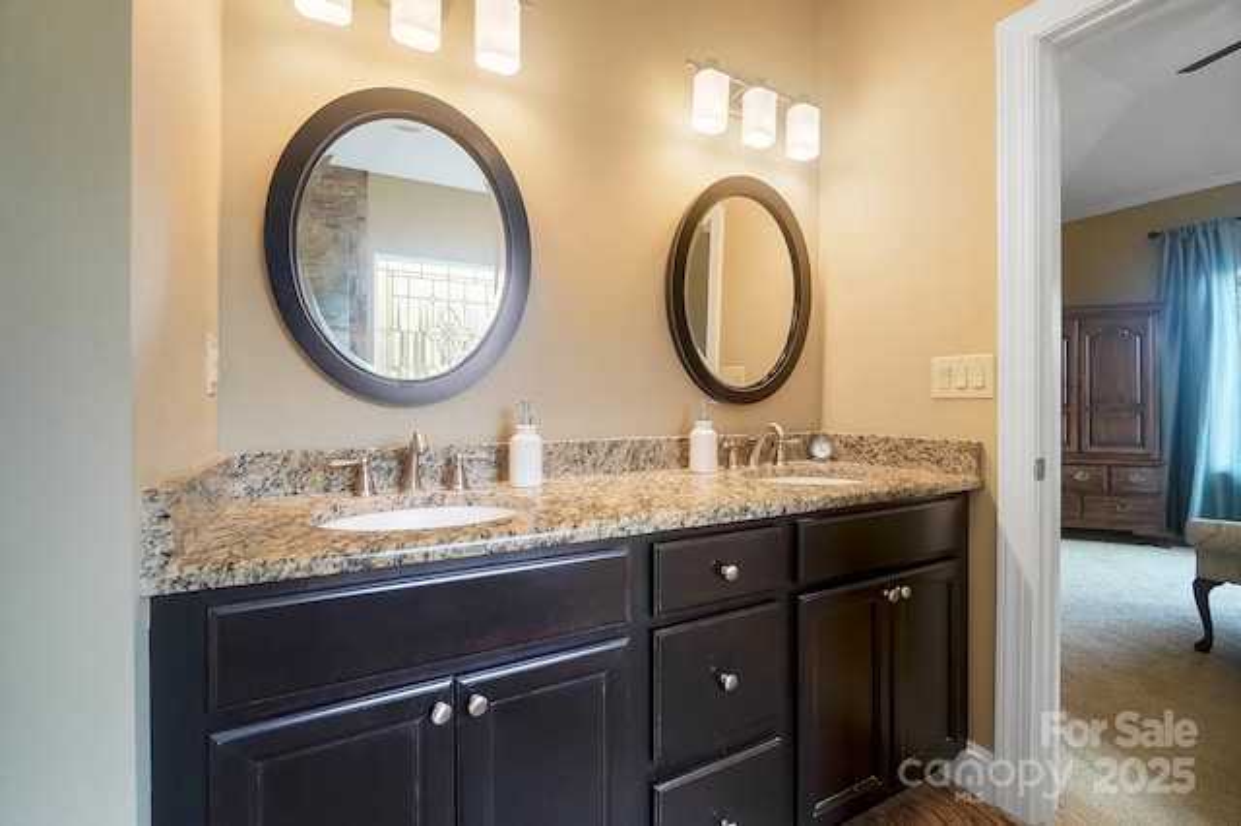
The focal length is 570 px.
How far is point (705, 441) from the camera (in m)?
1.73
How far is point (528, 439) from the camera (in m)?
1.44
